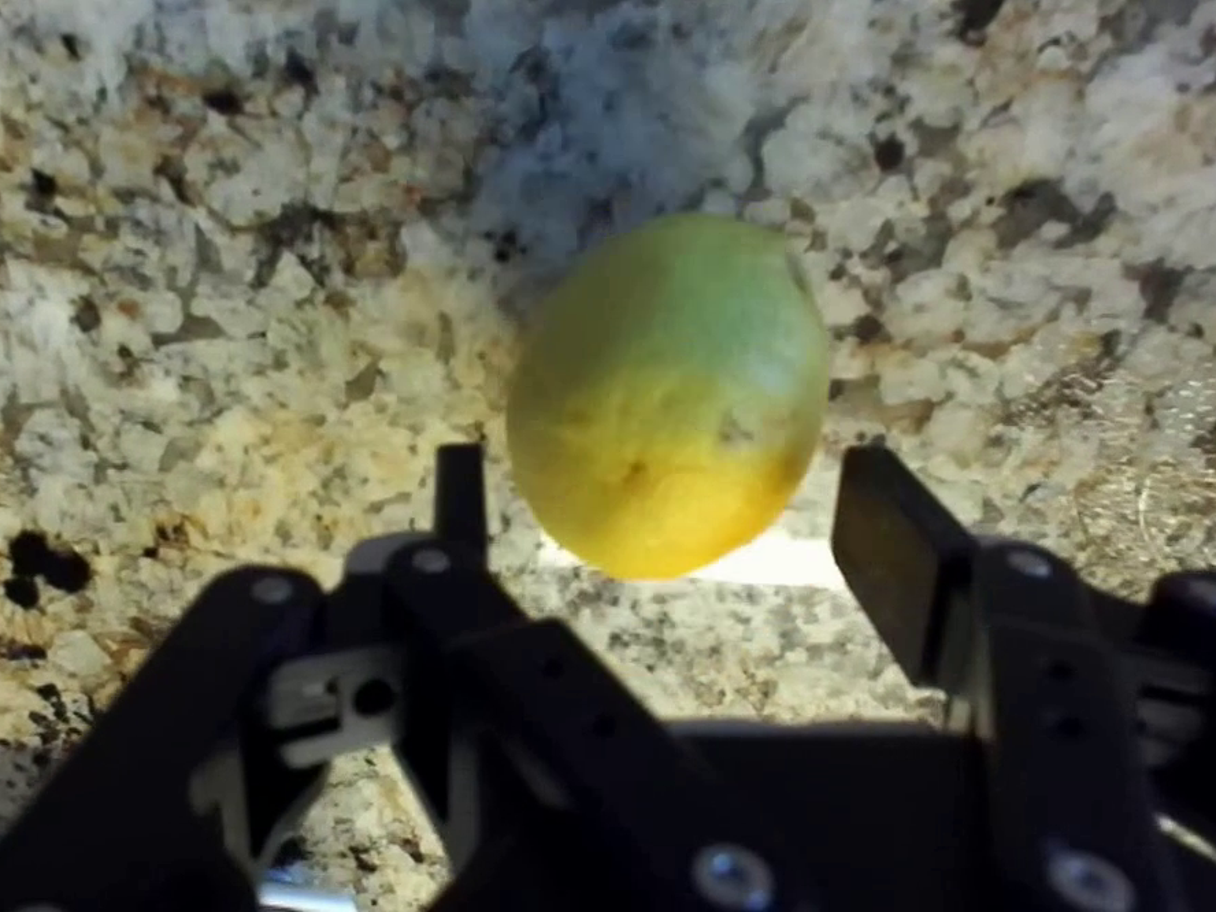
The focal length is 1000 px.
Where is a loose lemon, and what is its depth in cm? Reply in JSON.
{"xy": [670, 392], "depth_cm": 15.8}
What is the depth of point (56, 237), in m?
0.225
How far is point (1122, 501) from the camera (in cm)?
22.7
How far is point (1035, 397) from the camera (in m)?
0.218
